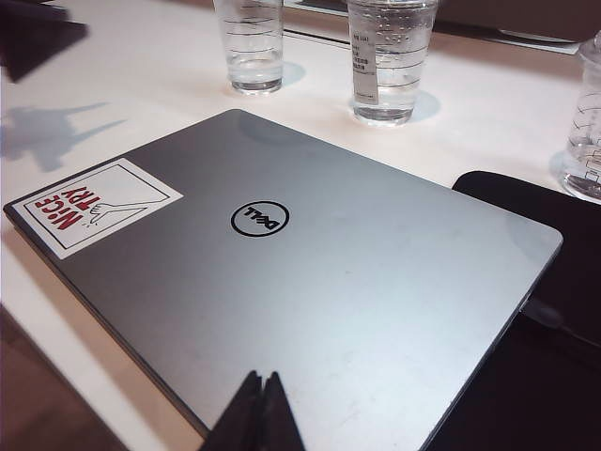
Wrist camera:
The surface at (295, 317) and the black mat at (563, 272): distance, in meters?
About 0.169m apart.
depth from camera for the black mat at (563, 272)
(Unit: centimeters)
That's 26.2cm.
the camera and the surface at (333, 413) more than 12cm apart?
Yes.
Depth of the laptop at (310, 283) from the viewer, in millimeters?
Estimated at 241mm.
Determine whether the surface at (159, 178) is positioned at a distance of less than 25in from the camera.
Yes.
